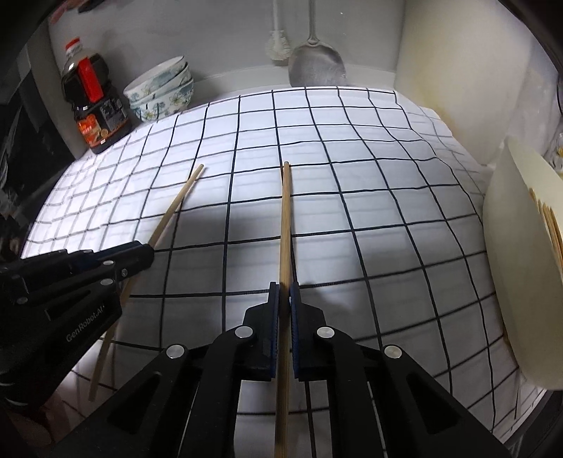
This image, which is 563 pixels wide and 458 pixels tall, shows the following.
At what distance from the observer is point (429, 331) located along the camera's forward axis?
108 mm

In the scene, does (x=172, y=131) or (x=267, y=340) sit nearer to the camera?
(x=267, y=340)

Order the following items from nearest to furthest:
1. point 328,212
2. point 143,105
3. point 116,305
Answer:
point 116,305 → point 328,212 → point 143,105

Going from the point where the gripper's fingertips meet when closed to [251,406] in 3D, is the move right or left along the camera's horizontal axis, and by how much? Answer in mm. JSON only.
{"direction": "left", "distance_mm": 19}

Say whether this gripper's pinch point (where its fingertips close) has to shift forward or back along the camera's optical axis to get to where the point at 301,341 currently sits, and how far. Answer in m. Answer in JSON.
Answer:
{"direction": "back", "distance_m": 0.053}

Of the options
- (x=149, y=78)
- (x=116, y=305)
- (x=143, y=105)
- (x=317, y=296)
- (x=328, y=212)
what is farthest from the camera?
(x=143, y=105)

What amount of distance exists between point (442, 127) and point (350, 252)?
0.28 meters

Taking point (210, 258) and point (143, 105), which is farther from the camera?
point (143, 105)

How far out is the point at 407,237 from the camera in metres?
0.15

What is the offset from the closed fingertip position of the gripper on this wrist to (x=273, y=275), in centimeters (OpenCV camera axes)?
(-0.7, -1.3, 1.1)

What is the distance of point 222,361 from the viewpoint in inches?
2.40

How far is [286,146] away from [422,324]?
20.3 cm

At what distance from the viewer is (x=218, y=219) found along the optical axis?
167mm

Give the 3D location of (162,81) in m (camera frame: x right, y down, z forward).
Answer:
(-0.175, -0.230, 0.212)

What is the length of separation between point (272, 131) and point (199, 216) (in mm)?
135

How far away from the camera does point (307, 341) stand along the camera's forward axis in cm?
7.6

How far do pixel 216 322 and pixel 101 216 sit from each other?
19.5cm

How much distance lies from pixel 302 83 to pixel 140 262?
31.7 cm

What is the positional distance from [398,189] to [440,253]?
0.07 meters

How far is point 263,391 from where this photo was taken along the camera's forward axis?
10.1cm

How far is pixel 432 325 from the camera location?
0.11 metres

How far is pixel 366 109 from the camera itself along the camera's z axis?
244mm

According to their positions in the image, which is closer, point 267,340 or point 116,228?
point 267,340

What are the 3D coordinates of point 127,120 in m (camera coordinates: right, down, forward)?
(-0.302, -0.233, 0.290)

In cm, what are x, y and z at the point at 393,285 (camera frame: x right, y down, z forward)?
(7.4, 3.1, 12.9)

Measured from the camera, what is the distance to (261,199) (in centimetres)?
17.5

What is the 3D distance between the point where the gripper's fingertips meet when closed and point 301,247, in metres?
0.04
